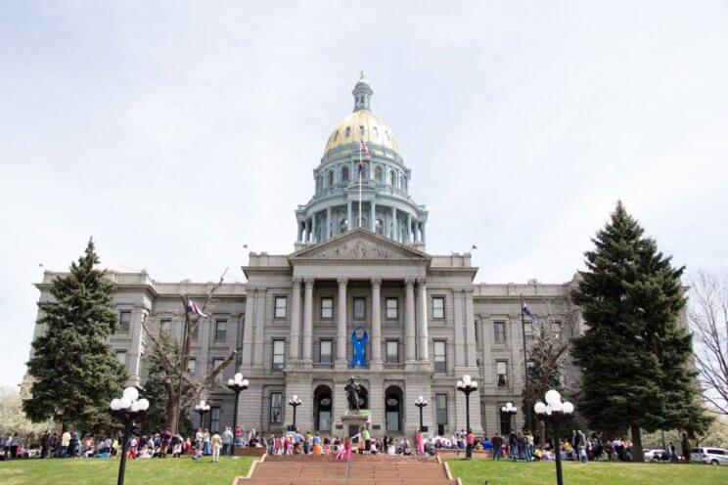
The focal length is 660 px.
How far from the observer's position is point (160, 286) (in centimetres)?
6234

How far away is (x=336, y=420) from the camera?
162 ft

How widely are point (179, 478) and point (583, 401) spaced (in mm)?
22985

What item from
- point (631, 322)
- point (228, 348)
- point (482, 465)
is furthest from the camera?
point (228, 348)

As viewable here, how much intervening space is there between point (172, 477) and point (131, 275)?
35.5 meters

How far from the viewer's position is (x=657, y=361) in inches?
1399

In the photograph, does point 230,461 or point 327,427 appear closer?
point 230,461

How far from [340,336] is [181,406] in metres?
13.1

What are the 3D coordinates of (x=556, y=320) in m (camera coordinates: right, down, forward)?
(17.37, 7.03, 60.06)

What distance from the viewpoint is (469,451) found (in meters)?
33.3

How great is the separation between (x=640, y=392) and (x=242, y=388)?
21.0 metres

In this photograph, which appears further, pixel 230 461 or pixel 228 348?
pixel 228 348

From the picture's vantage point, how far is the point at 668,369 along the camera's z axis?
118 feet

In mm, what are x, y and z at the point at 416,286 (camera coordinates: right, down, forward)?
(4327, 3680, 54969)

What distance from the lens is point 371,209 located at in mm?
79500

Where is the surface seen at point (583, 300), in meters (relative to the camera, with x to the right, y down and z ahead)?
(12.95, 3.43, 39.19)

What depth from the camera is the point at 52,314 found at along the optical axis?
41125mm

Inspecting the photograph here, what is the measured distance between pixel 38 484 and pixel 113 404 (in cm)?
817

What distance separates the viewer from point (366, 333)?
54.3 metres

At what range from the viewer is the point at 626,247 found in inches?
1519

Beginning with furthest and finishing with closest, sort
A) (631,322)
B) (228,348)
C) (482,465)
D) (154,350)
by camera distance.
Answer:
1. (228,348)
2. (154,350)
3. (631,322)
4. (482,465)

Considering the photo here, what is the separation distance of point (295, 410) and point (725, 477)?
2950 centimetres
